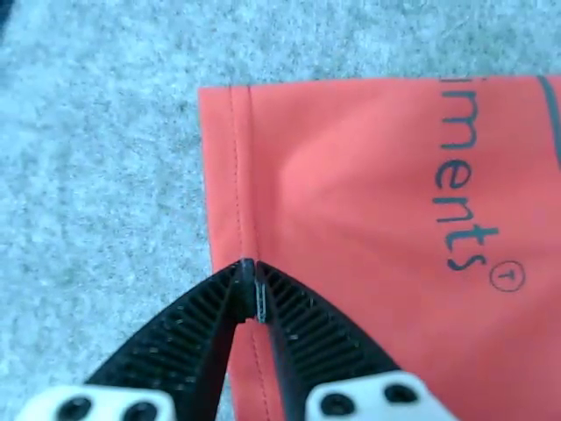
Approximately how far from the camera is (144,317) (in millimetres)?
148

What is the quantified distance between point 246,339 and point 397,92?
102mm

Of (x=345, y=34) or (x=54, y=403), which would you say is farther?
(x=345, y=34)

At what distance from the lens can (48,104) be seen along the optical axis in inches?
5.91

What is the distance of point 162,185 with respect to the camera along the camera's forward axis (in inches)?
5.89

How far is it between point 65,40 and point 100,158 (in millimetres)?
47

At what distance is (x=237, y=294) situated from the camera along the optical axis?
0.391ft

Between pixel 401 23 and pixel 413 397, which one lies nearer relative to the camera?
pixel 413 397

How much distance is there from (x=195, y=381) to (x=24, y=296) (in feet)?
0.335

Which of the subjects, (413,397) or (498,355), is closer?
(413,397)

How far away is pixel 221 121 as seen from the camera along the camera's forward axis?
144 millimetres

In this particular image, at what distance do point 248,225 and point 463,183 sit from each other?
78 mm

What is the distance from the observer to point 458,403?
13.9 centimetres

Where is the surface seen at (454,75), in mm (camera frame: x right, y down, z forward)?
(71, -50, 155)

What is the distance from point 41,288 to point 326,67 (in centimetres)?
13.6

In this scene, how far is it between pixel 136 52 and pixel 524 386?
0.187 metres

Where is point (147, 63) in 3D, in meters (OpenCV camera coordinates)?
(-0.047, -0.054, 0.153)

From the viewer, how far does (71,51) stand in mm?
151

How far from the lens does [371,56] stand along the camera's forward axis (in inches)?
6.11

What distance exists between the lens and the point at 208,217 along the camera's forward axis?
146 millimetres

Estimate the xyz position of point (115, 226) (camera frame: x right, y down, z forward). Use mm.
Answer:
(-58, 8, 149)
